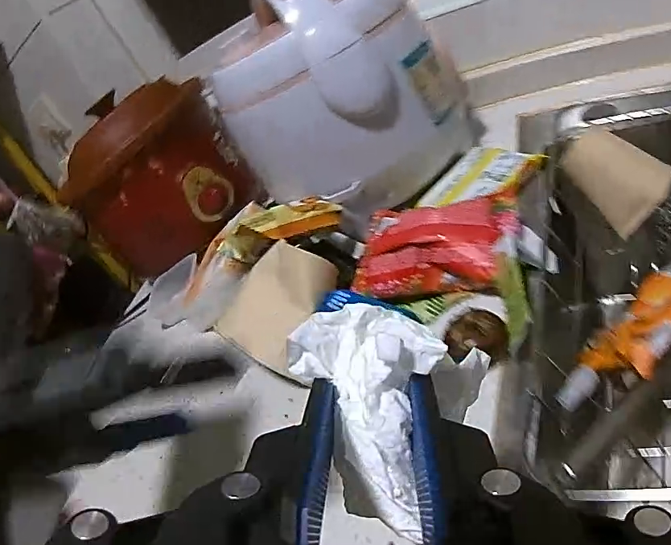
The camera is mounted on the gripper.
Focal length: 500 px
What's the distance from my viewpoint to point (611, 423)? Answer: 222 millimetres.
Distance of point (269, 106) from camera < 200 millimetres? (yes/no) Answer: No.
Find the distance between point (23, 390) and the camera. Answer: 156 millimetres.
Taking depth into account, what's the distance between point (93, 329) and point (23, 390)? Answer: 915 millimetres.
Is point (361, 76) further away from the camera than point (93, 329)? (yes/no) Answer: No.
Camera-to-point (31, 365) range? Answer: 162 millimetres.
